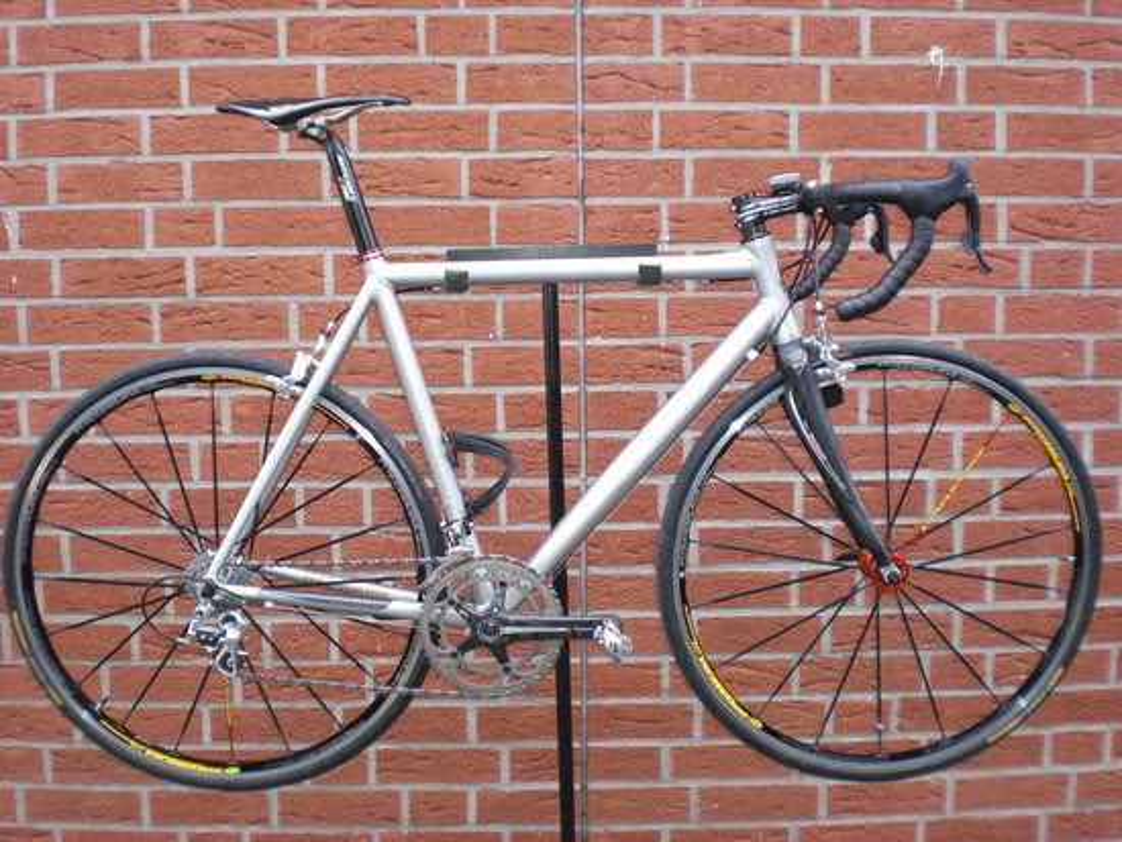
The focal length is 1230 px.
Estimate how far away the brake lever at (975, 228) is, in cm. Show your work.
Endpoints: (972, 195), (986, 272)
True size: about 10.0 cm
Size in pixels = sqrt((986 - 972)^2 + (272 - 195)^2) = 78 px
Depth = focal length * true size / size in pixels = 1230 * 10.0 / 78 = 157.7 cm
